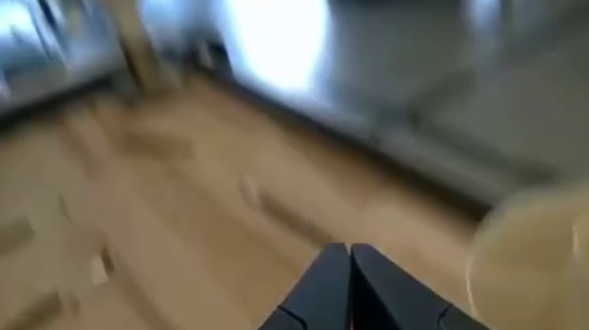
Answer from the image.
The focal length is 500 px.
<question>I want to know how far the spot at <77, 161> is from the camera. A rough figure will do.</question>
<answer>About 57 cm</answer>
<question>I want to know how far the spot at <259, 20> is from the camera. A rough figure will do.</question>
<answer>About 352 cm</answer>
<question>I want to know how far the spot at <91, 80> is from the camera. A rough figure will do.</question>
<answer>About 72 cm</answer>
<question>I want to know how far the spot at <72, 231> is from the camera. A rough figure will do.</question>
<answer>About 46 cm</answer>
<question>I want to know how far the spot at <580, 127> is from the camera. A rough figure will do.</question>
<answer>About 192 cm</answer>
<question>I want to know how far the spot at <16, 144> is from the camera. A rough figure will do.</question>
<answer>About 63 cm</answer>
